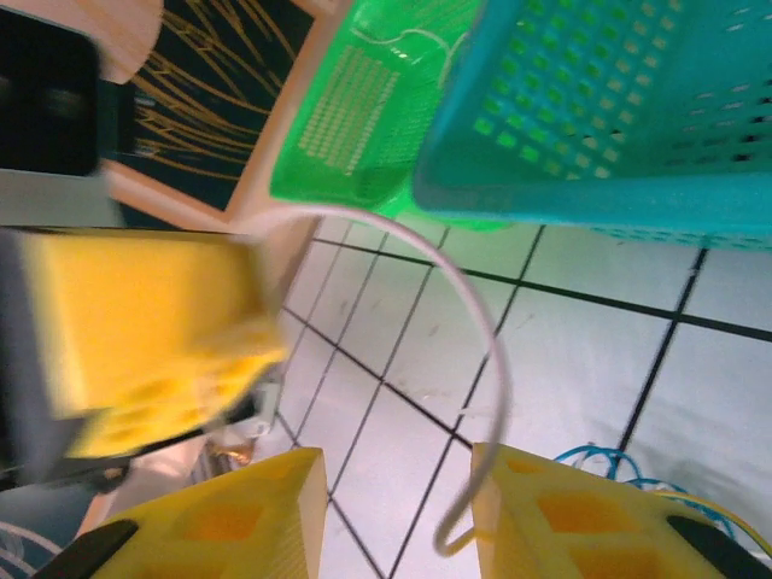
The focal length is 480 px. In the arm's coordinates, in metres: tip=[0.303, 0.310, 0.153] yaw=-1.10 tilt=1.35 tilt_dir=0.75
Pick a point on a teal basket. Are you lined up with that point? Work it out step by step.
Teal basket: pixel (615, 115)
Going straight down, the gripper lands at: (737, 575)
Error right in the image ≈ 0.053 m, ignoring height (the point only appears left of the landing spot because of the viewpoint)
Error up in the image ≈ 0.192 m
Image right, in the arm's axes = (cos(yaw), sin(yaw)) = (cos(-1.10), sin(-1.10)) = (0.454, -0.891)
Image up, in the arm's axes = (-sin(yaw), cos(yaw)) = (0.891, 0.454)
Move = error right × image right + error up × image up = 0.053 × (0.454, -0.891) + 0.192 × (0.891, 0.454) = (0.195, 0.040) m
New position = tip + move = (0.303, 0.310) + (0.195, 0.040) = (0.498, 0.350) m
Length of the move = √(0.195² + 0.040²) = 0.199 m
Lined up (within 0.02 m)? 0.199 ≥ 0.02, so no
